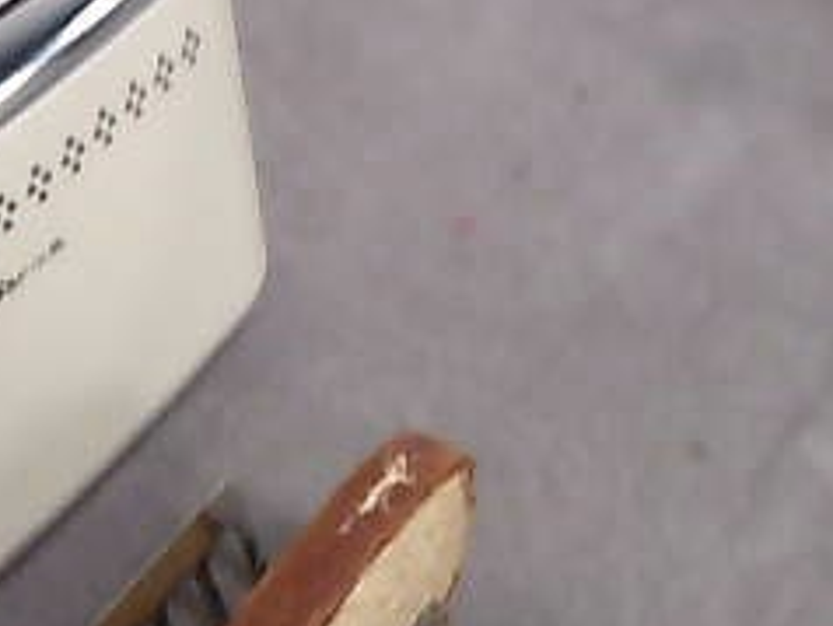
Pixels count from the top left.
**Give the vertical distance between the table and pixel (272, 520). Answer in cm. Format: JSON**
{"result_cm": 0.0}

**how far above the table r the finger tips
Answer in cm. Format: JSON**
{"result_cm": 32.3}

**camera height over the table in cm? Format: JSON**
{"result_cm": 43.8}

